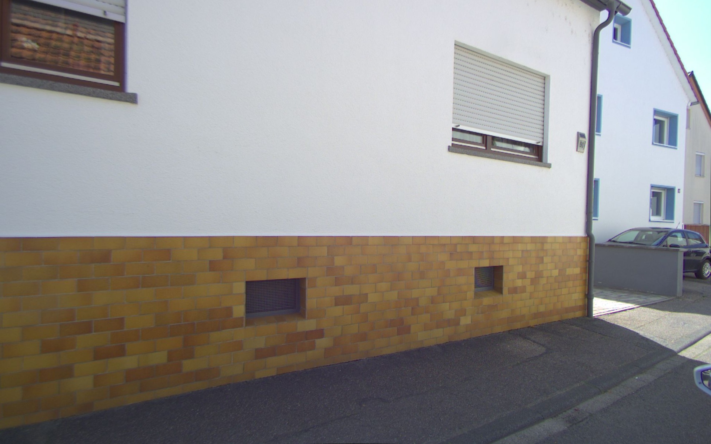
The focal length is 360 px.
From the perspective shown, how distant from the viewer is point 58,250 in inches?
102

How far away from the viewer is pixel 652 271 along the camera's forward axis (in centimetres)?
853

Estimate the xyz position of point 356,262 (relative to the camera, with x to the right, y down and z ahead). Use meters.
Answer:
(-0.01, 0.38, 3.80)

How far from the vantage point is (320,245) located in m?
3.62

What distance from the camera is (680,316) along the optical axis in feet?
20.6

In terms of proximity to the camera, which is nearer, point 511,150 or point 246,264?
point 246,264

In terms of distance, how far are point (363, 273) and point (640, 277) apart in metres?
8.30

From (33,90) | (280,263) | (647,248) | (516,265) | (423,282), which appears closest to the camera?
(33,90)

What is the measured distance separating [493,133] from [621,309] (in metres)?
4.32

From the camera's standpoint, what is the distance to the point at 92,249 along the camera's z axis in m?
2.65

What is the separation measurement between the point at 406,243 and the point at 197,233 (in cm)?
220

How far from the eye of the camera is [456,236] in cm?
454

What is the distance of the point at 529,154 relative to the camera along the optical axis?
5532 mm

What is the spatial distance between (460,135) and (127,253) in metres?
4.18

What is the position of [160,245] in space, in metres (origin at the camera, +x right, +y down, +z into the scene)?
(-1.57, 0.16, 2.90)

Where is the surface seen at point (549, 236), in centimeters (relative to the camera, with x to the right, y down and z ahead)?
(292, 17, 556)

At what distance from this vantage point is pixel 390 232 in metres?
4.06

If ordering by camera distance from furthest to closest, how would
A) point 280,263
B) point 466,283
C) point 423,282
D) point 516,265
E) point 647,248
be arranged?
point 647,248
point 516,265
point 466,283
point 423,282
point 280,263

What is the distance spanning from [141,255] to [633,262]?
10343 mm

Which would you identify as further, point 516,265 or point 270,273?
point 516,265

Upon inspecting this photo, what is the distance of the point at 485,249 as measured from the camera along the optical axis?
15.9ft

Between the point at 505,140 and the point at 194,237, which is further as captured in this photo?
the point at 505,140

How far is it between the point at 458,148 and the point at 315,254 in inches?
88.7
